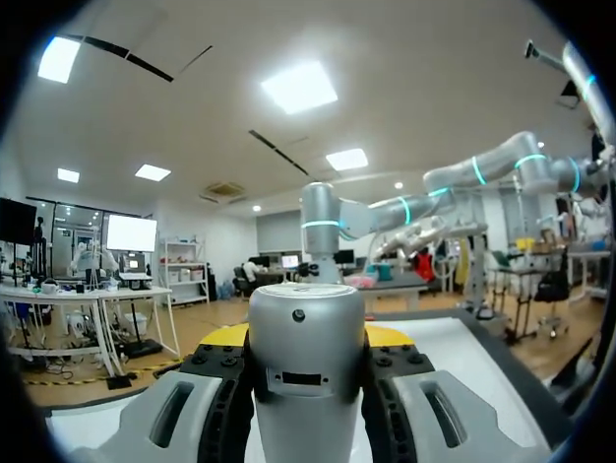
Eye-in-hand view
Euclidean distance the probe at pixel (307, 359) to pixel (271, 144):
10.1 ft
dist pixel (374, 180) to pixel (217, 129):
10.3 ft
pixel (212, 111) ↔ pixel (329, 309) distance:
8.4 ft
